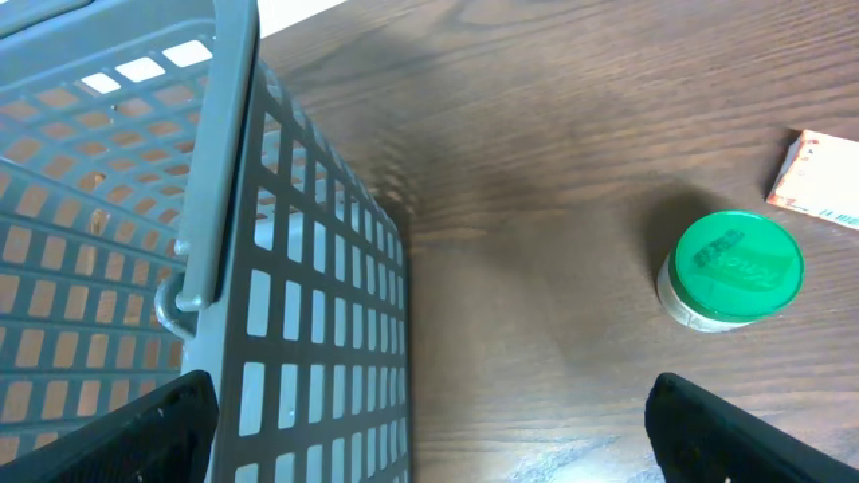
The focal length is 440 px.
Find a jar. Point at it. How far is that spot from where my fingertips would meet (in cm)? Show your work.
Where the fingertips would meet: pixel (428, 396), depth ≈ 9.5 cm
Jar: pixel (732, 269), depth ≈ 25.1 cm
Forward = object depth - fingertip depth = 25.1 - 9.5 = 15.6 cm
Right of the fingertips ≈ 17.4 cm
Down from the fingertips ≈ -1.8 cm
Distance = √(forward² + right² + down²) = √(15.6² + 17.4² + (-1.8)²) = 23.4 cm
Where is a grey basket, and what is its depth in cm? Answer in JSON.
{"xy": [121, 242], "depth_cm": 37.6}
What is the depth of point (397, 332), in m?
0.34
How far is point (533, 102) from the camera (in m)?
0.42
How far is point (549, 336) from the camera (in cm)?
35.6
